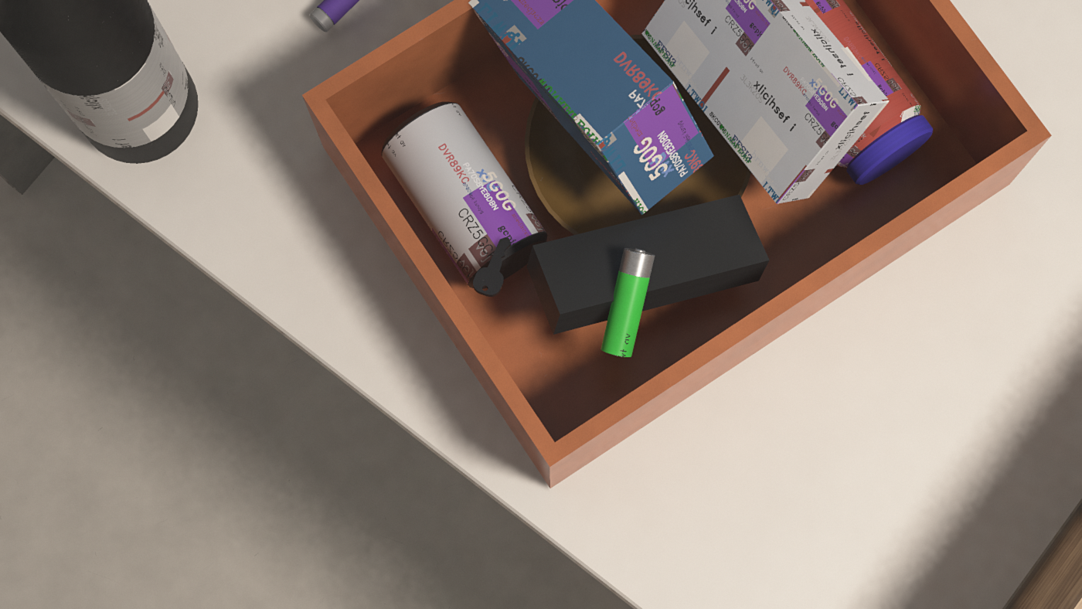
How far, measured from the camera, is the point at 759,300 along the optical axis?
1357 millimetres

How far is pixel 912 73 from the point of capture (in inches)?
54.60

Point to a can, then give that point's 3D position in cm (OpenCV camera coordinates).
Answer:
(461, 190), at (-5.5, -7.9, 130.7)

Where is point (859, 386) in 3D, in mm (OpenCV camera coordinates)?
(226, 58, 1346)

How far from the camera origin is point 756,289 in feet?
4.46

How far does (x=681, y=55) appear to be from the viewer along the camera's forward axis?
1321mm

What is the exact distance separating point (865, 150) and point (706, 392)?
0.667 ft

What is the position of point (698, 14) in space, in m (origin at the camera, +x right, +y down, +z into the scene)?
(0.108, -0.200, 1.305)

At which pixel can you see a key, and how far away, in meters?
[491,272], 1.285 meters

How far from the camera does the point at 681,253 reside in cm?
128.2

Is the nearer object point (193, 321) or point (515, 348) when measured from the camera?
point (515, 348)

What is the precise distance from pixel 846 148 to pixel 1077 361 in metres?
0.24

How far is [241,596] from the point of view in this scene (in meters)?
2.02

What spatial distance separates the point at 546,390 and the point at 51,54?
41.5 cm

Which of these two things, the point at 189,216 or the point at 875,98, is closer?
the point at 875,98

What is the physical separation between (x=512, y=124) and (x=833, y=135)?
25.8 centimetres

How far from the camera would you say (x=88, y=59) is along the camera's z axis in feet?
3.85

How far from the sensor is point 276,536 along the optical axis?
2028 millimetres

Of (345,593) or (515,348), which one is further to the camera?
(345,593)
